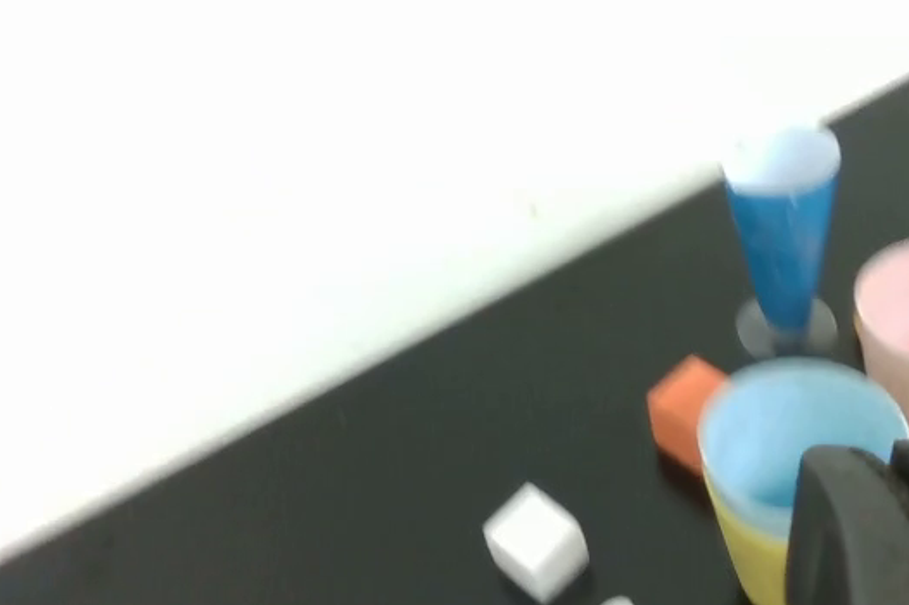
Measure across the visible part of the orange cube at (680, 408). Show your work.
Real size ≈ 5.4 cm
Edges: (668, 454), (695, 357)
Apparent size = √((695 - 668)² + (454 - 357)²) = 101 px
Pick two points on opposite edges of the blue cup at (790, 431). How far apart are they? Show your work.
Real size ≈ 8.1 cm
Edges: (715, 490), (863, 376)
Apparent size = √((863 - 715)² + (490 - 376)²) = 187 px
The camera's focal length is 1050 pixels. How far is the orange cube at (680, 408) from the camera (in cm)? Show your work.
Depth = focal length × real size / apparent size = 1050 × 5.4 / 101 = 56.1 cm
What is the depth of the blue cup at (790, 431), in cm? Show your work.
Depth = focal length × real size / apparent size = 1050 × 8.1 / 187 = 45.5 cm
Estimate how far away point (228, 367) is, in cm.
63.5
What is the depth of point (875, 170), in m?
0.721
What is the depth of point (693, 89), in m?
0.709
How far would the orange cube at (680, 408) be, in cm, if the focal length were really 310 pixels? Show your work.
Depth = focal length × real size / apparent size = 310 × 5.4 / 101 = 16.6 cm
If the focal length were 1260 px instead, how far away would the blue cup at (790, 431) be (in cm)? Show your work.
Depth = focal length × real size / apparent size = 1260 × 8.1 / 187 = 54.6 cm
